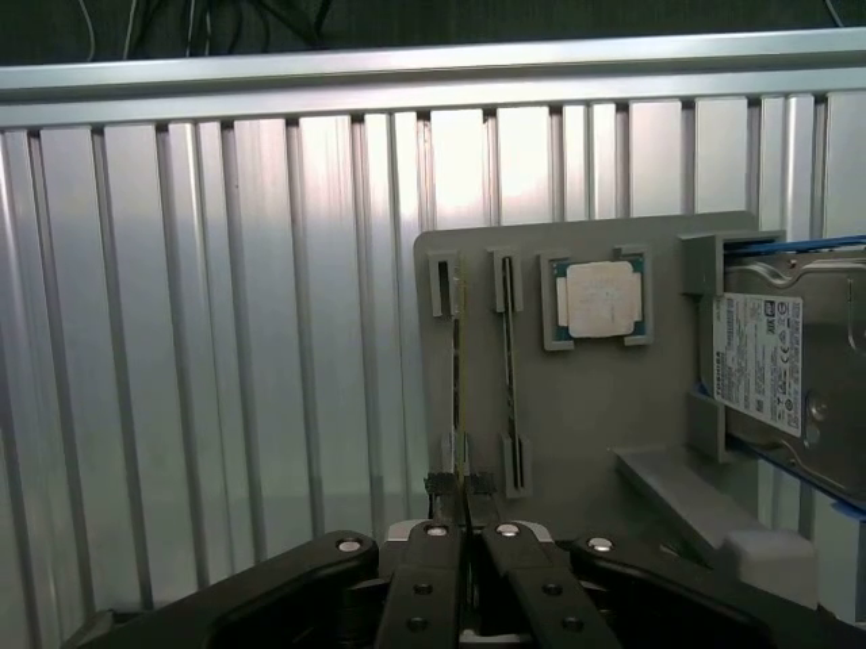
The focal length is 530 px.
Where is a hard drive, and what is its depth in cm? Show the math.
Position in the image: (763, 358)
Edges: (785, 244), (785, 467)
Size in the image = 467 - 244 = 223 px
Physical size ≈ 10.4 cm
Depth = focal length × physical size / size in the image = 530 × 10.4 / 223 = 24.7 cm
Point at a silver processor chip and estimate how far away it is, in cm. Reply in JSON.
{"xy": [600, 298], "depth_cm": 30.5}
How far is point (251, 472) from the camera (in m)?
0.340
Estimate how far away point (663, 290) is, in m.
0.315
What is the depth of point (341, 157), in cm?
32.2
